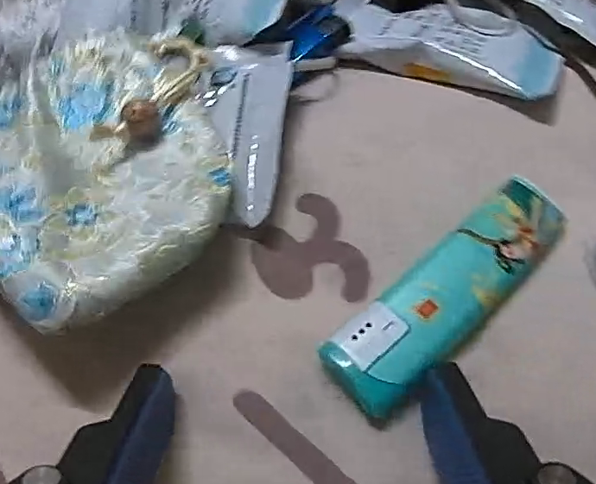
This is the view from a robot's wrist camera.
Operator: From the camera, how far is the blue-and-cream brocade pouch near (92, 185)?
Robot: 13.4 centimetres
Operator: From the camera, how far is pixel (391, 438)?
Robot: 11.1 centimetres
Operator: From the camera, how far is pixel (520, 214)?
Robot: 13.5 centimetres
